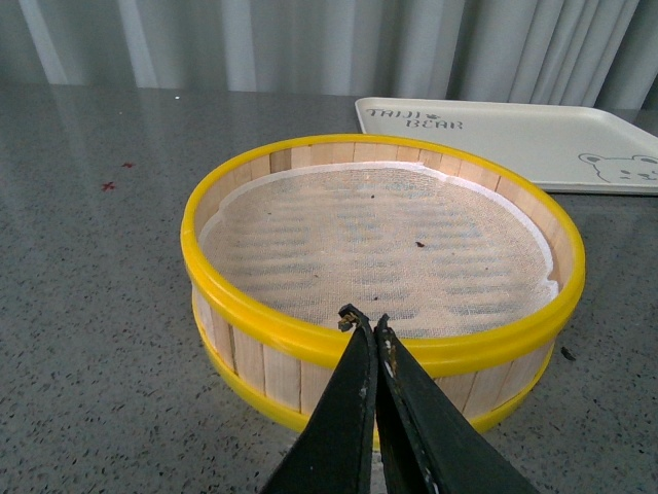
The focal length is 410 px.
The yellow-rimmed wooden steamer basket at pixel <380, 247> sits 27 centimeters from the camera.
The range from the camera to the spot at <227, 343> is 19 centimeters.
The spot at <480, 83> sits 66 centimeters from the camera.
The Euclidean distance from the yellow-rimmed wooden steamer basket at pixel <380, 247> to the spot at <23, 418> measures 21 centimeters.
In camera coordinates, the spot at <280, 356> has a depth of 16 centimeters.
